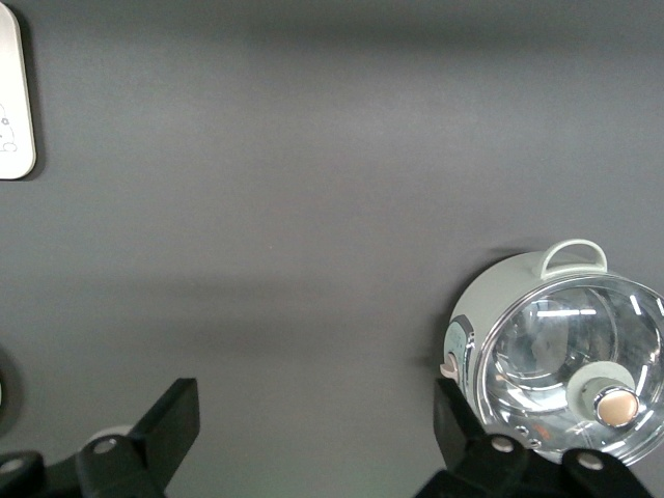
Quick one: depth of point column 150, row 72 (cm)? Just the number.
51.2
camera to point column 287, row 26 distance pls
In cm, please. Just the number.
50.0
i need the depth for point column 19, row 251
In cm, please. Just the number.
55.9
Range to point column 117, row 374 (cm)? Just the number.
59.2
Please report the distance between the lens and point column 635, row 429. In cm, please. Just the number.
46.1
Based on this photo, what's the distance between point column 117, row 374 and point column 287, row 26 (cm)? Just the number.
54.2
